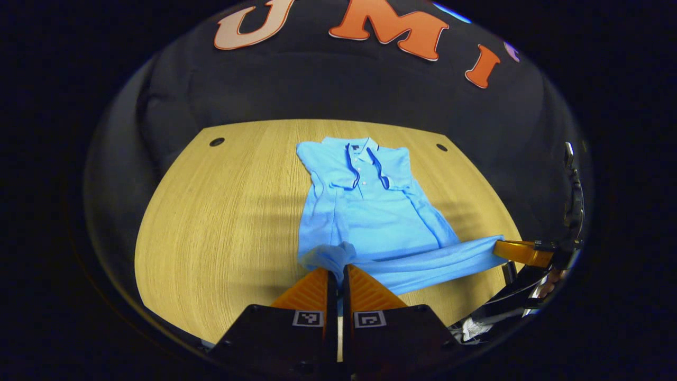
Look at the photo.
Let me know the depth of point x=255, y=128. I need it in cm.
approximately 51.8 cm
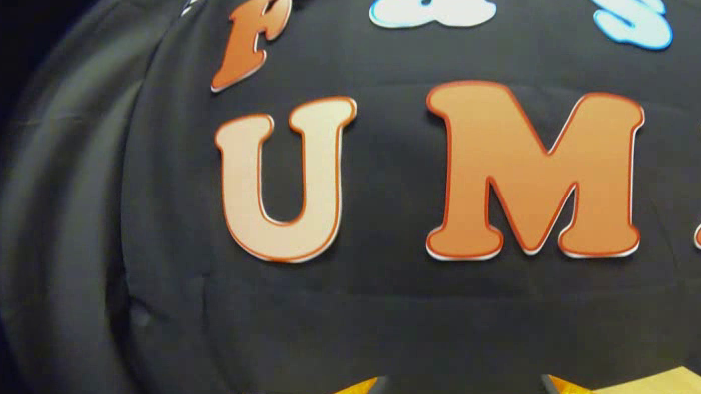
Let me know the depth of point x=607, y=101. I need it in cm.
approximately 38.9 cm
